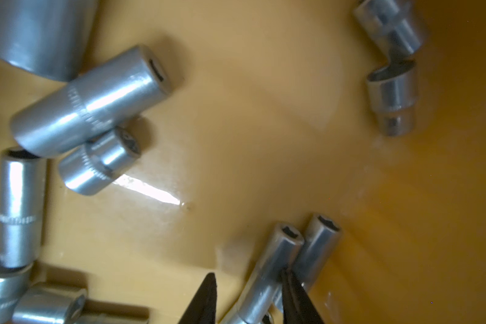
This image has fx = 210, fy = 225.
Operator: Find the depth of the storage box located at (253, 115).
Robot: The camera is separated from the storage box located at (253, 115) by 8.4 centimeters.
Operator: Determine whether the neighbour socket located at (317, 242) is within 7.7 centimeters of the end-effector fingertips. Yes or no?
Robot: Yes
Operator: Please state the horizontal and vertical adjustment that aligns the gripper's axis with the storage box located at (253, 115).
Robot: To center the storage box located at (253, 115) on the tool axis, the gripper moves 0.1 centimeters to the left and 6.9 centimeters up.
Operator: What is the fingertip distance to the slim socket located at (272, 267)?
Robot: The Euclidean distance from the gripper fingertips to the slim socket located at (272, 267) is 1.2 centimeters.
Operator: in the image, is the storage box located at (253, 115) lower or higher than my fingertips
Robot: In the image, the storage box located at (253, 115) appears higher than the fingertips.
